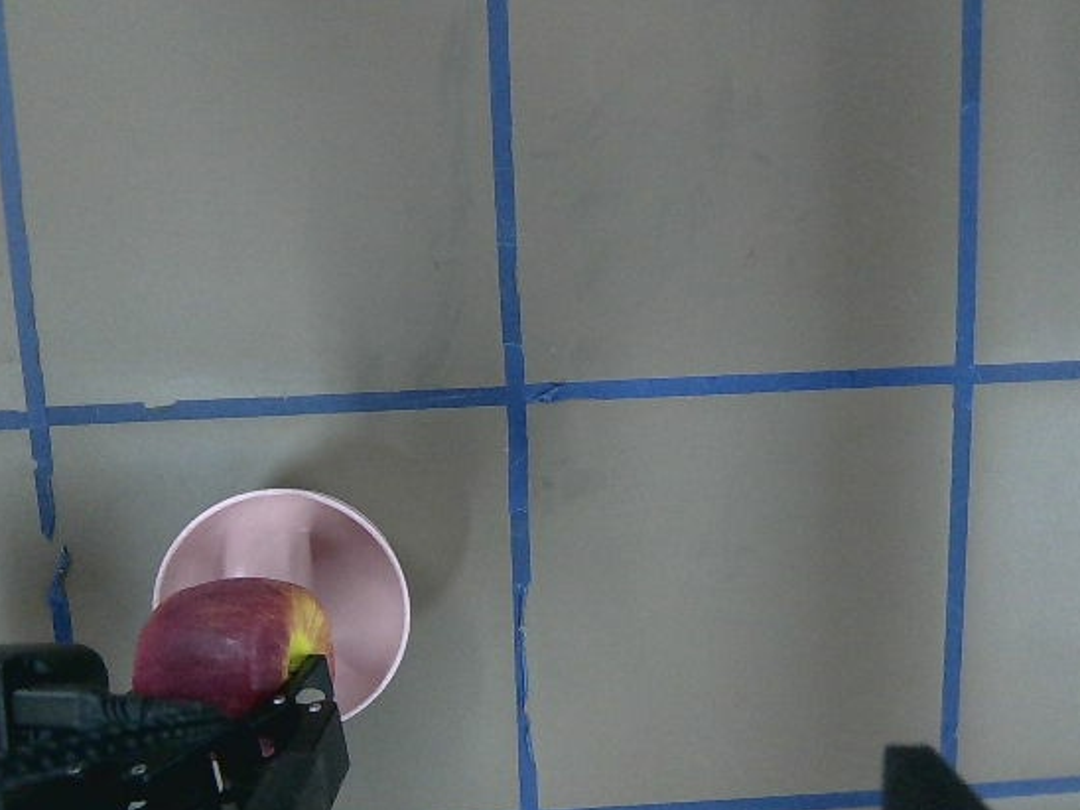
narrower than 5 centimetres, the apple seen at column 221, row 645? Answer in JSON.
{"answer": false}

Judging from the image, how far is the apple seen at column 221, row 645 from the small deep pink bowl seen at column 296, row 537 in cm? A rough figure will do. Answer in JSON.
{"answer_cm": 13}

